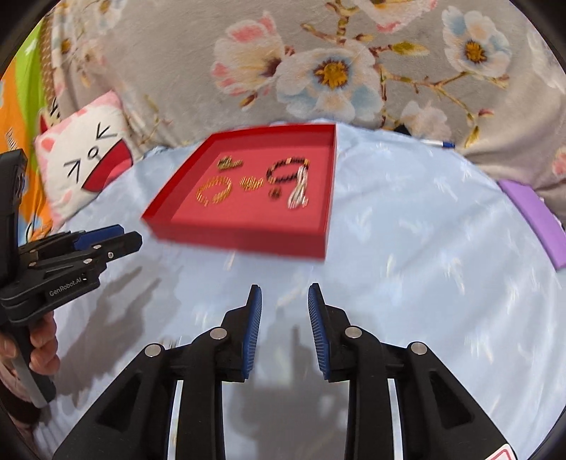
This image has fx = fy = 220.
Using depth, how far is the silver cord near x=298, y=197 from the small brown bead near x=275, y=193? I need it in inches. 1.5
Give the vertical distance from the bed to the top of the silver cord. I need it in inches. 1.2
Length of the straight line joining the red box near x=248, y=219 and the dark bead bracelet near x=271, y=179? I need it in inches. 3.1
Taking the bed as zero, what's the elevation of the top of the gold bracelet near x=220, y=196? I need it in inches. 0.6
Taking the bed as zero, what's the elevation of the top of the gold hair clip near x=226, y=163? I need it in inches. 1.2
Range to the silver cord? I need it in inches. 11.1
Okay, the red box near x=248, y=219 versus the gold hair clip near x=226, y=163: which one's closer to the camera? red box
